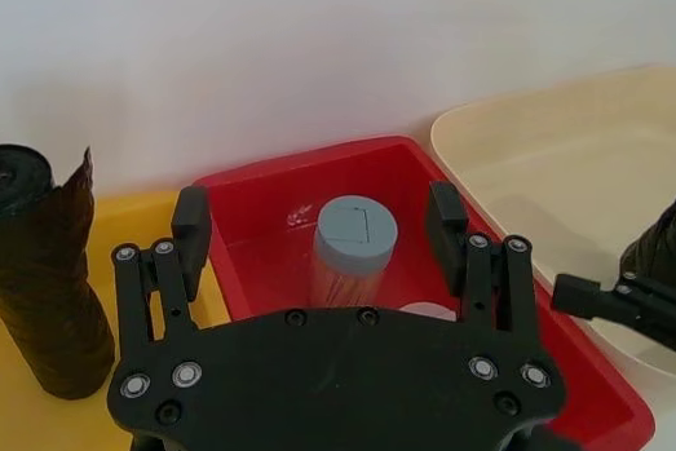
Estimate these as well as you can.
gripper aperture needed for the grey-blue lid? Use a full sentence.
From the image, the width of the grey-blue lid is estimated at 4.8 centimetres.
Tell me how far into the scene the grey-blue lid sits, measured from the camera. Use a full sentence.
The scene depth at the grey-blue lid is 31.0 centimetres.
